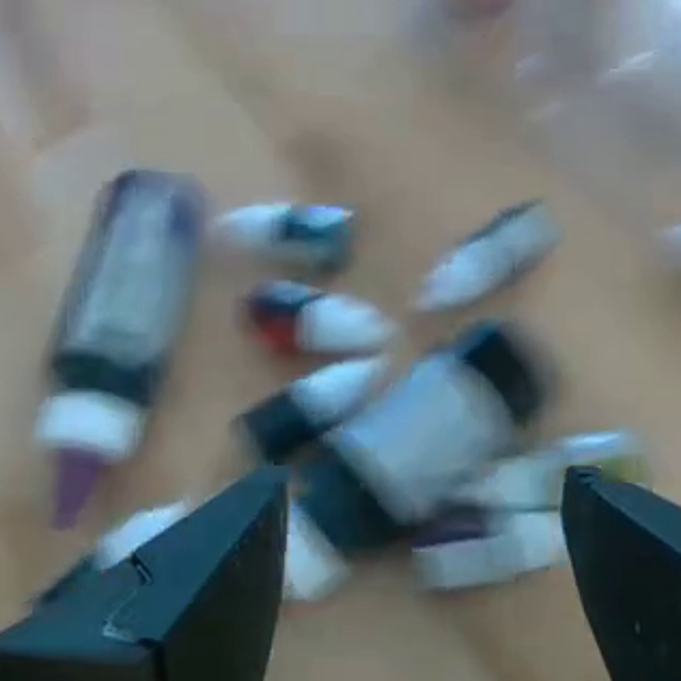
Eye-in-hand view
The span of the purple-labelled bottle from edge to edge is 34mm.
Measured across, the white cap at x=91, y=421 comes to 17mm.
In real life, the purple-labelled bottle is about 116mm long.
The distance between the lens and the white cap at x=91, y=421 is 210mm.
